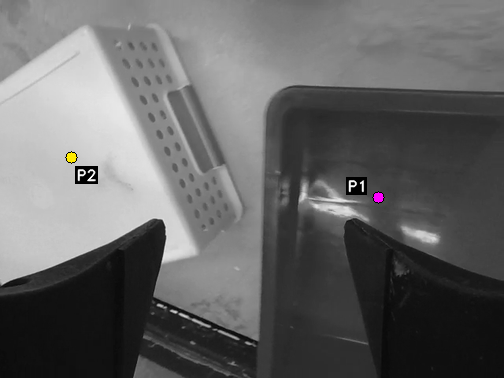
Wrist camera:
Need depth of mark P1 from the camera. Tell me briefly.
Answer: Maybe 280 mm.
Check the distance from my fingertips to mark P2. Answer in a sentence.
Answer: I estimate 190 mm.
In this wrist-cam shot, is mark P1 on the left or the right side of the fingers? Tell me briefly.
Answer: Right, that's it.
